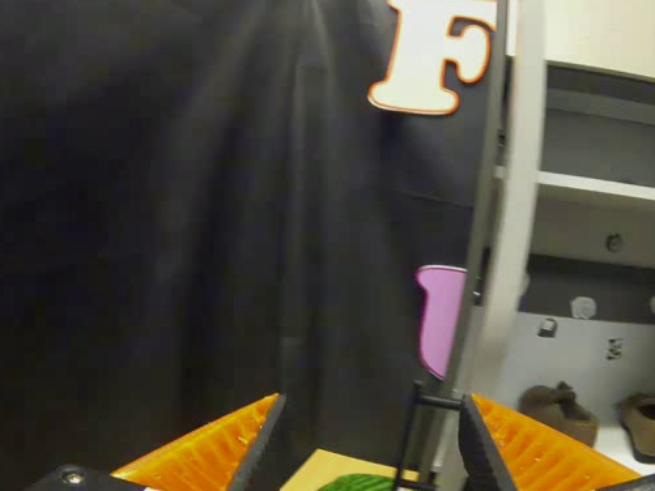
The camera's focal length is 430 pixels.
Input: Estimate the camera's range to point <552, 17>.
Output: The z-distance from the camera to point <552, 17> is 38.2 centimeters.
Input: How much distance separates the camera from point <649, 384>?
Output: Looking through the camera, point <649, 384> is about 58.8 centimeters away.
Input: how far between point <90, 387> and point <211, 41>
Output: The 3D distance between point <90, 387> and point <211, 41> comes to 58.8 centimeters.
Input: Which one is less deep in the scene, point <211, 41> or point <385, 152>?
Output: Comparing how far point <211, 41> and point <385, 152> are from the camera, the nearer is point <211, 41>.
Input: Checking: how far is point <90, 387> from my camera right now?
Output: In camera coordinates, point <90, 387> has a depth of 42.9 centimeters.
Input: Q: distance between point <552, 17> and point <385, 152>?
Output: Straight-line distance, point <552, 17> to point <385, 152>: 44.9 centimeters.
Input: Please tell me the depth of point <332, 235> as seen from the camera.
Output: Measured from the camera, point <332, 235> is 85.3 centimeters away.
